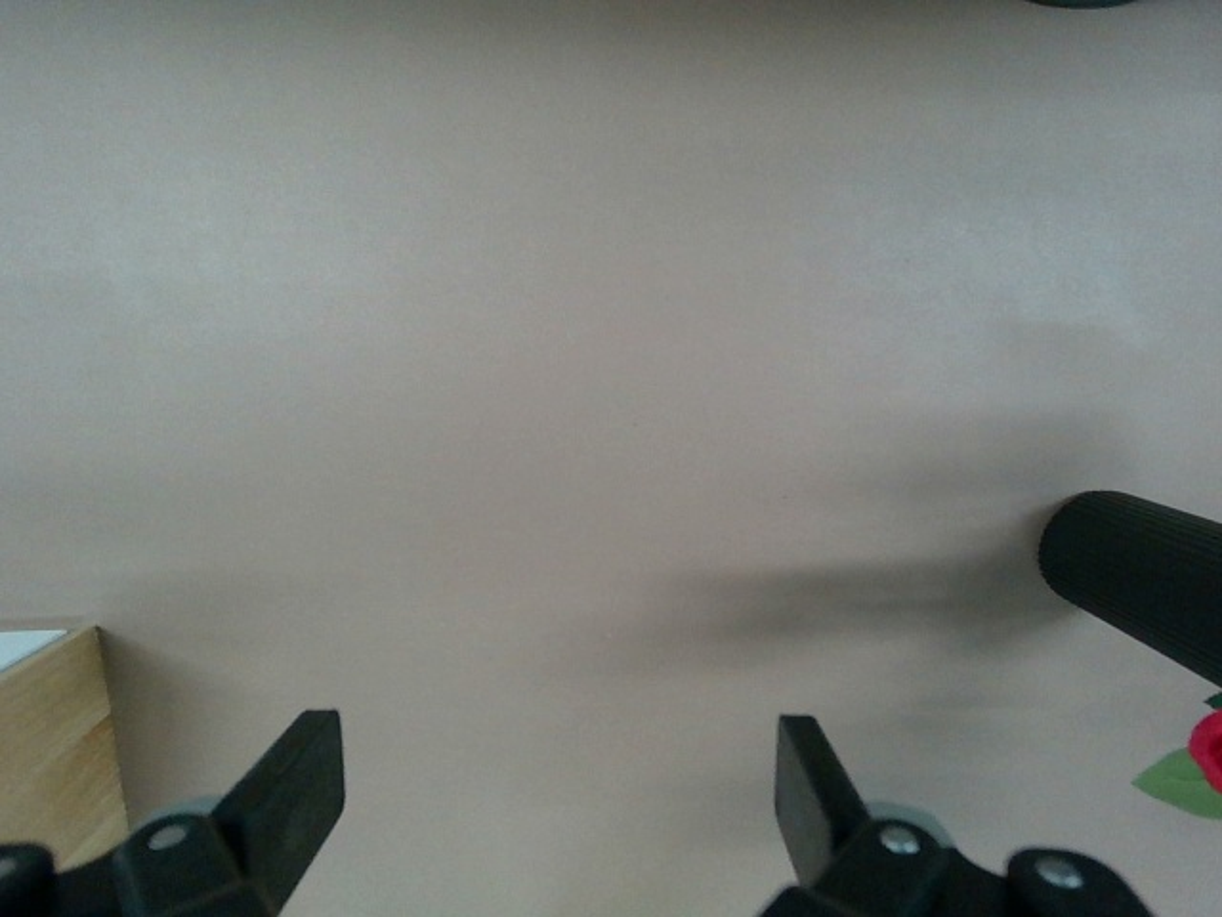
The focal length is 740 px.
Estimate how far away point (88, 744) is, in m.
0.519
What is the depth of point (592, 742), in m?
0.562
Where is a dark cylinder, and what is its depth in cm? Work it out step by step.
Pixel: (1135, 562)
Edge pixels: (1120, 628), (1185, 513)
Span in the image = √((1185 − 1120)² + (628 − 513)²) = 132 px
Physical span ≈ 8.1 cm
Depth = focal length × physical span ÷ span in the image = 740 × 8.1 ÷ 132 = 45.4 cm
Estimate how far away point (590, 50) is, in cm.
47.3
